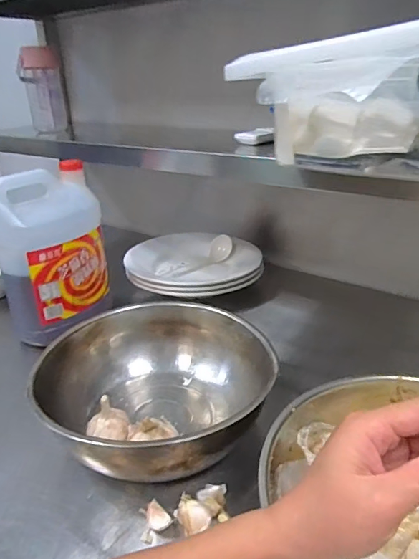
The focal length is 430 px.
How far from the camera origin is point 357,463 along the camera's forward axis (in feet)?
0.810

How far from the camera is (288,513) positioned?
25.7 cm

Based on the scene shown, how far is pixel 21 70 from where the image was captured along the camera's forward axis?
102.4cm

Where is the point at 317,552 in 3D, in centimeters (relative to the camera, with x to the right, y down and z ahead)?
(6.2, 15.7, 24.3)

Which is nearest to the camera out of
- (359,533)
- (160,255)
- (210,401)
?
(359,533)

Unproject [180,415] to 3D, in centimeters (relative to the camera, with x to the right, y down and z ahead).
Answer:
(-4.0, 18.7, 58.2)

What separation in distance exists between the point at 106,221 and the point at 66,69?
461 mm

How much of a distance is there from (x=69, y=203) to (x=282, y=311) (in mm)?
459

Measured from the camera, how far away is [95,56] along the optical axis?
1.285 m

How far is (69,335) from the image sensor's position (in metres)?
0.593

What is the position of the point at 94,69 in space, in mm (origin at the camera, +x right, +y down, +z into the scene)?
(-343, -623, 1300)

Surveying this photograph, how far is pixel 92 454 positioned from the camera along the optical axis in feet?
1.566

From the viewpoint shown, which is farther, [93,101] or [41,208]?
[93,101]

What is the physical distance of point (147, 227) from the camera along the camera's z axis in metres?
1.328

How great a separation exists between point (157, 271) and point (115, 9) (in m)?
0.804

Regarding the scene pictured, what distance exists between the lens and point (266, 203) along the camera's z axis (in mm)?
1221

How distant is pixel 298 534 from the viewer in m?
0.249

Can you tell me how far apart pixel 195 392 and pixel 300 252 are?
75.4cm

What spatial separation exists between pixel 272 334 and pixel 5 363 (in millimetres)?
455

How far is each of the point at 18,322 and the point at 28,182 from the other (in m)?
0.238

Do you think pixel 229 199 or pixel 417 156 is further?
pixel 229 199

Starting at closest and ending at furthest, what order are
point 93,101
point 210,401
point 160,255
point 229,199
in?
point 210,401 < point 160,255 < point 229,199 < point 93,101

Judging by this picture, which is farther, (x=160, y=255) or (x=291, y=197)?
(x=291, y=197)
